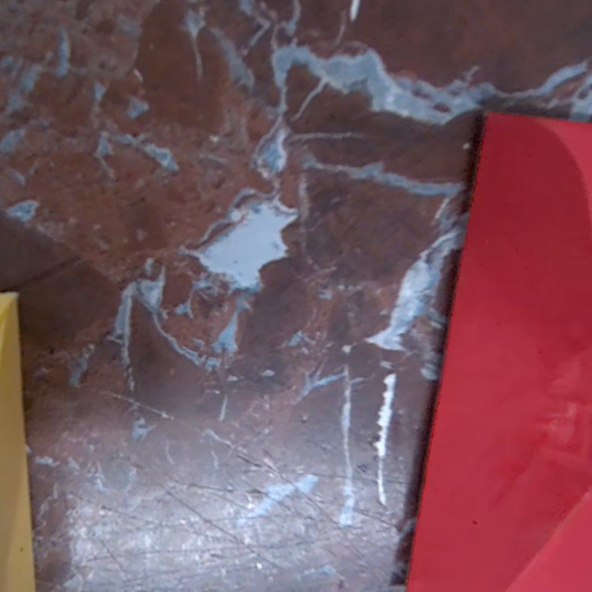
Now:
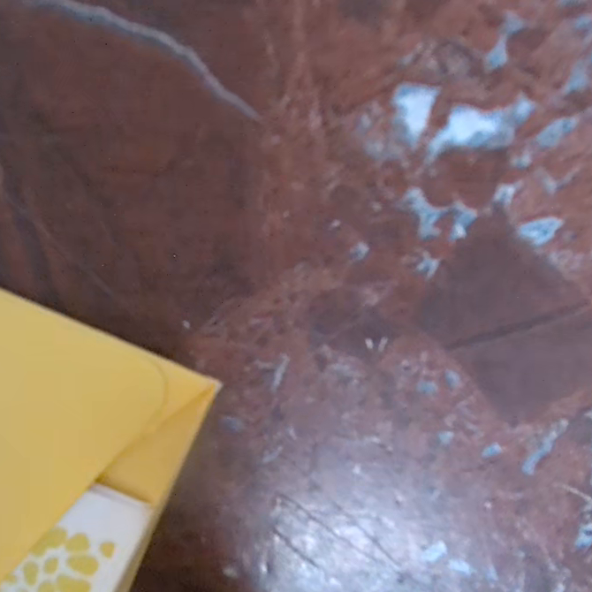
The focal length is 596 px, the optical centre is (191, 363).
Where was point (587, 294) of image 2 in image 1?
[77, 251]
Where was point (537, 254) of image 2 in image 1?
[27, 227]
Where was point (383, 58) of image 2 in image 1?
out of view
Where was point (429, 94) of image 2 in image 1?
out of view
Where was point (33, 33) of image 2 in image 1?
out of view
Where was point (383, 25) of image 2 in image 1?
out of view
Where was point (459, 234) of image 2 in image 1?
out of view
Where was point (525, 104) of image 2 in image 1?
out of view
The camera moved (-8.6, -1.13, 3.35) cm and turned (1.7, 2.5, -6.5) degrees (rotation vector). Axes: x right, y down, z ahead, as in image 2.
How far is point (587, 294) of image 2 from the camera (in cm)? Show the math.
Same point in image 1: (77, 251)
Lens distortion: small, but non-square pixels can throw off triangulation
Depth ≈ 8.9 cm
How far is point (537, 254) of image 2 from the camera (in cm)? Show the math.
Same point in image 1: (27, 227)
Lens distortion: small, but non-square pixels can throw off triangulation
Depth ≈ 8.7 cm
